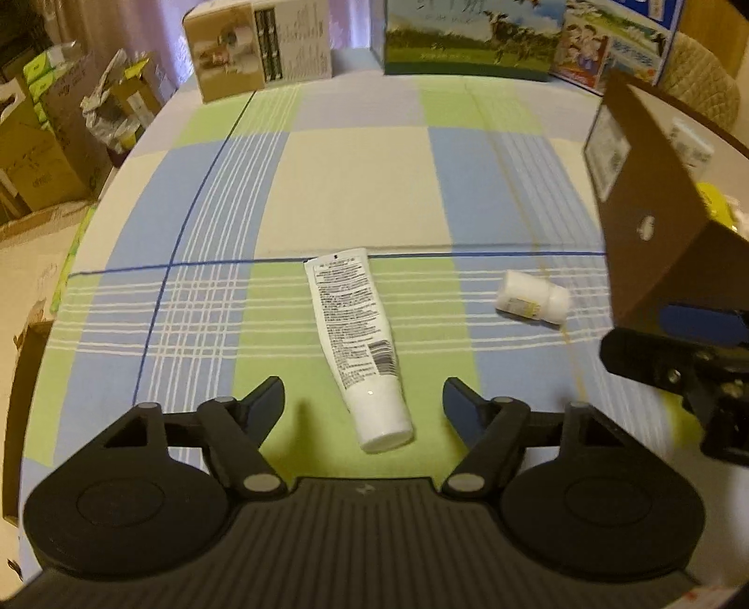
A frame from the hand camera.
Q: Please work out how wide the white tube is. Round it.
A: Roughly 4 centimeters
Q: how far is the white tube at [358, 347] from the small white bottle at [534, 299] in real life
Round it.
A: Roughly 11 centimeters
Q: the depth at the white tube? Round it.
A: Roughly 19 centimeters
